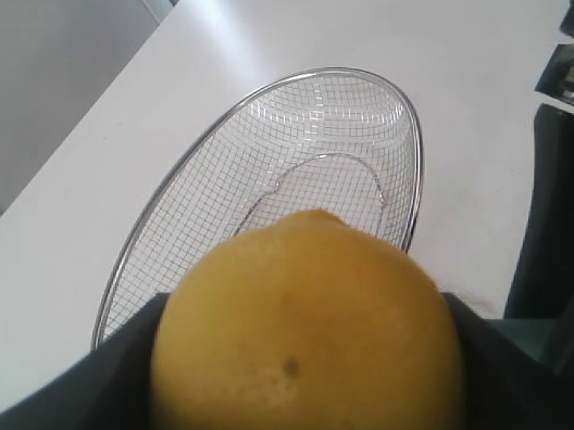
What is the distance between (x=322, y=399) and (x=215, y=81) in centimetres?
57.1

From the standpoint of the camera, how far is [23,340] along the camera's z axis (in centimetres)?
50.5

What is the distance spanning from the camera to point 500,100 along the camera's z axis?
1.380 feet

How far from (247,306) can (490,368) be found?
1.54 inches

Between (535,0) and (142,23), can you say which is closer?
(535,0)

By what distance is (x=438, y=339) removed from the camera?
0.291 ft

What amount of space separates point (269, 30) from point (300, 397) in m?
0.60

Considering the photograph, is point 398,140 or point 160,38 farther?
point 160,38

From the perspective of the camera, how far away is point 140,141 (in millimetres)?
612

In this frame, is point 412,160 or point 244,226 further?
point 244,226

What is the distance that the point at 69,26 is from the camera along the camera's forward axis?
0.96m

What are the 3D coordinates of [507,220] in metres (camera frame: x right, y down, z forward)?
(0.150, 0.004, 0.364)

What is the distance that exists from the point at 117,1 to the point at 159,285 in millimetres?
783

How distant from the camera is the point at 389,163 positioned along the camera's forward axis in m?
0.42

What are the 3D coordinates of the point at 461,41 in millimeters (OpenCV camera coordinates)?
(157, -156, 475)

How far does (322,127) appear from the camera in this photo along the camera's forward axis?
1.462ft

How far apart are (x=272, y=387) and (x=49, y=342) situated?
470 millimetres

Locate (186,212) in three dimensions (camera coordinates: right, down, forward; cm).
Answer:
(-8.4, -0.2, 44.9)

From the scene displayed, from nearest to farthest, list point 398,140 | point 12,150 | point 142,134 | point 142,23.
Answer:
point 398,140 < point 142,134 < point 12,150 < point 142,23

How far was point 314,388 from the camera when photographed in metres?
0.08

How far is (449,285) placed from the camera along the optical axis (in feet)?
1.18

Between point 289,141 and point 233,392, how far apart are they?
39.1 cm

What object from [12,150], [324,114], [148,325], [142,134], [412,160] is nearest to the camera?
[148,325]
